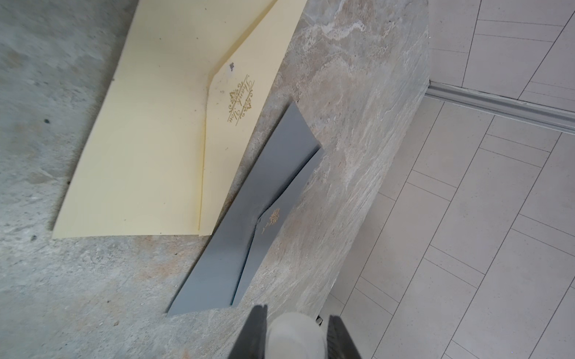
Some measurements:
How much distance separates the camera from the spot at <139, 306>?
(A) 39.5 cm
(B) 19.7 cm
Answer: B
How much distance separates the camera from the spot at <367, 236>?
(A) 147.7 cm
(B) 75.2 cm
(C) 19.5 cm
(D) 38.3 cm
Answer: B
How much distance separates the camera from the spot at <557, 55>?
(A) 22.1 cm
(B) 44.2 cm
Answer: B
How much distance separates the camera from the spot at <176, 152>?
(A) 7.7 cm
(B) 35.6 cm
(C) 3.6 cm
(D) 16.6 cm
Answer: D
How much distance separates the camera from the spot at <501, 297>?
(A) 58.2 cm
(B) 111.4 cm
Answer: A
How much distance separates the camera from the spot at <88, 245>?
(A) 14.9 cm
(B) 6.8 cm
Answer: A
